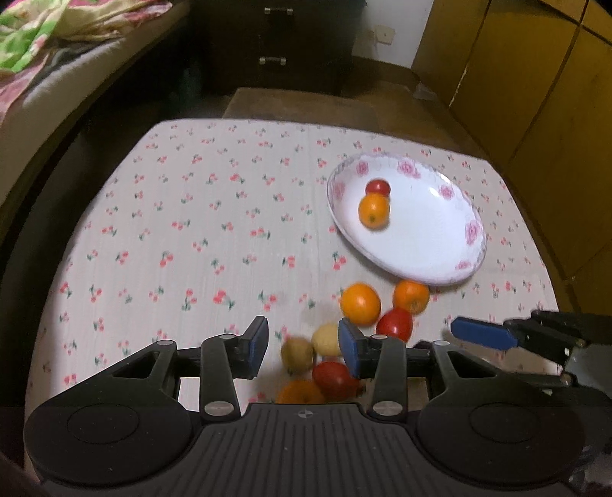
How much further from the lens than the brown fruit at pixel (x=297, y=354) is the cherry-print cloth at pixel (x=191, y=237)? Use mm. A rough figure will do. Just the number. 63
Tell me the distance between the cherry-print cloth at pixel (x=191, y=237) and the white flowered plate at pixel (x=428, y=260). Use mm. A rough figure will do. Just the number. 240
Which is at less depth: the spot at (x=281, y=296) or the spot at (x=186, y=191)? spot at (x=281, y=296)
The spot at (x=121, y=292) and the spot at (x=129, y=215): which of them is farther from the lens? spot at (x=129, y=215)
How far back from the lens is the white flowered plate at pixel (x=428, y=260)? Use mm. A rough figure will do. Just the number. 280
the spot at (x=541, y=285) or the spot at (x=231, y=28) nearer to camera spot at (x=541, y=285)
